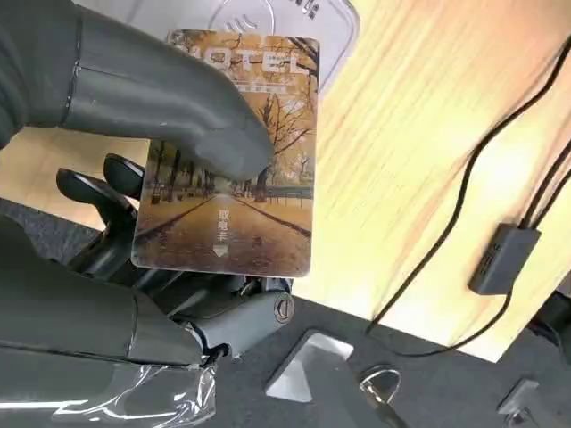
### Give me the depth of pixel (568, 38). Give it in inches.
It's roughly 12.0 in from the lens.

### Looking at this photo, is pixel (418, 296) farther from the camera than pixel (548, 77)? Yes or no?
Yes

### Which is nearer in depth, pixel (393, 184) or pixel (478, 230)?
That would be pixel (393, 184).

### What's the distance to pixel (344, 197) from the camera position in inches?
10.5 in or so.

### Give me the depth of pixel (420, 223). Give it in inches.
Depth: 12.5 in.

